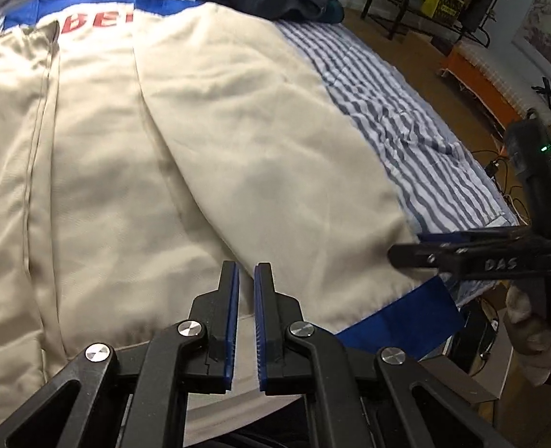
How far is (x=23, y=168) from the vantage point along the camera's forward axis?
17.5cm

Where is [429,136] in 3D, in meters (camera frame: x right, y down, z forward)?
(0.223, -0.119, 0.371)

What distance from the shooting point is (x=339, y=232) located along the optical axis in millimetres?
226

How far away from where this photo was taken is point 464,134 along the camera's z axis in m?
1.23

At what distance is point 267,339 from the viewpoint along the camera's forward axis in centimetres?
8.1

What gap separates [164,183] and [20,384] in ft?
0.60

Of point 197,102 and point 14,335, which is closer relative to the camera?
point 14,335

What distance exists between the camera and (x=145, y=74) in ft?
0.92

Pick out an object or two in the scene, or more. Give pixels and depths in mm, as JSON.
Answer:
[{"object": "striped bed", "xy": [398, 108], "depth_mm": 402}]

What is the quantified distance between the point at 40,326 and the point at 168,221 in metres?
0.12

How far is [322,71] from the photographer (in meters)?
0.40

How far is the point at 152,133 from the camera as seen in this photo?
0.793 feet

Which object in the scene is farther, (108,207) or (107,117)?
(107,117)

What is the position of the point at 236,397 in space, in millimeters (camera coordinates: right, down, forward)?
(-21, 108, 161)

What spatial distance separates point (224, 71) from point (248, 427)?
0.34m

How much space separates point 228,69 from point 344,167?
178mm

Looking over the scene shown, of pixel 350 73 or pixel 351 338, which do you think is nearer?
pixel 351 338

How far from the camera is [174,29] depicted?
0.34 metres
